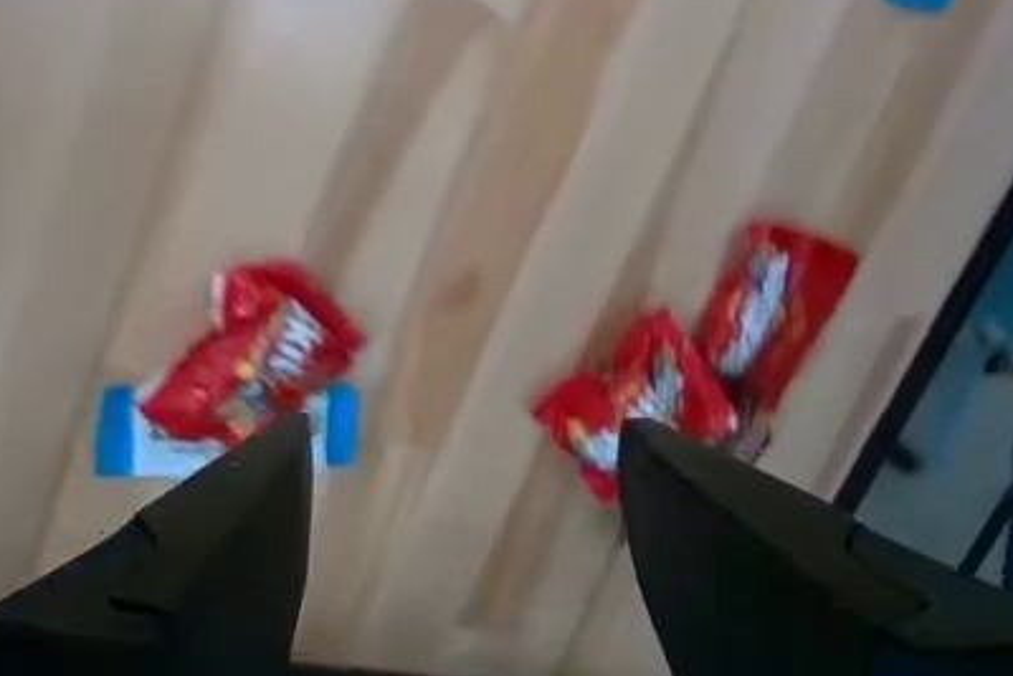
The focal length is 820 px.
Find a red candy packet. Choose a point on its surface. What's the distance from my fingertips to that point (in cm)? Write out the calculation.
Where the fingertips would meet: pixel (470, 452), depth ≈ 11.0 cm
Red candy packet: pixel (788, 267), depth ≈ 35.4 cm
Ahead = object depth − fingertip depth = 35.4 − 11.0 = 24.4 cm
Right of the fingertips ≈ 16.1 cm
Down from the fingertips ≈ -3.7 cm
Straight-line distance = √(ahead² + right² + down²) = √(24.4² + 16.1² + (-3.7)²) = 29.5 cm
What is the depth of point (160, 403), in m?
0.27
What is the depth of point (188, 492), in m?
0.08
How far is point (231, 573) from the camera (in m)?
0.07
